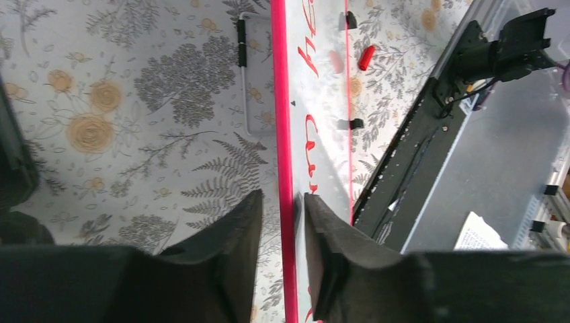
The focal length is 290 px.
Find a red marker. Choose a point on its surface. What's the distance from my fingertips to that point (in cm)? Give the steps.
Where the fingertips would meet: at (282, 201), depth ≈ 14.9 cm
Red marker: at (369, 52), depth ≈ 44.8 cm
Ahead = object depth − fingertip depth = 44.8 − 14.9 = 29.9 cm
Right of the fingertips ≈ 13.1 cm
Down from the fingertips ≈ -19.4 cm
Distance = √(ahead² + right² + down²) = √(29.9² + 13.1² + (-19.4)²) = 38.0 cm
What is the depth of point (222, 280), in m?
0.071
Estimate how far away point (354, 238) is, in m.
0.087
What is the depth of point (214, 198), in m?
0.351
